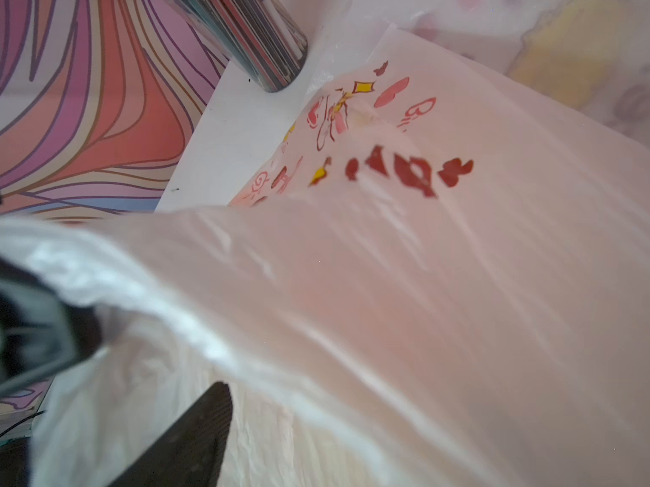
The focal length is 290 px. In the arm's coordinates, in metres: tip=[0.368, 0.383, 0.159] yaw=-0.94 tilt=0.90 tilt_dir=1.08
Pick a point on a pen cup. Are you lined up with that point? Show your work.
Pen cup: pixel (256, 37)
Spot straight below the gripper: (438, 366)
Gap right in the picture: about -0.152 m
Gap up in the picture: about 0.310 m
Picture right, in the arm's axes = (cos(yaw), sin(yaw)) = (cos(-0.94), sin(-0.94)) = (0.590, -0.808)
Picture up, in the arm's axes = (-sin(yaw), cos(yaw)) = (0.808, 0.590)
Move = gap right * picture right + gap up * picture up = -0.152 * (0.590, -0.808) + 0.310 * (0.808, 0.590) = (0.161, 0.306) m
Goal = tip + move = (0.368, 0.383) + (0.161, 0.306) = (0.529, 0.689) m
Length of the move = sqrt(0.161^2 + 0.306^2) = 0.346 m
Lined up (within 0.02 m)? 0.346 >= 0.02, so no
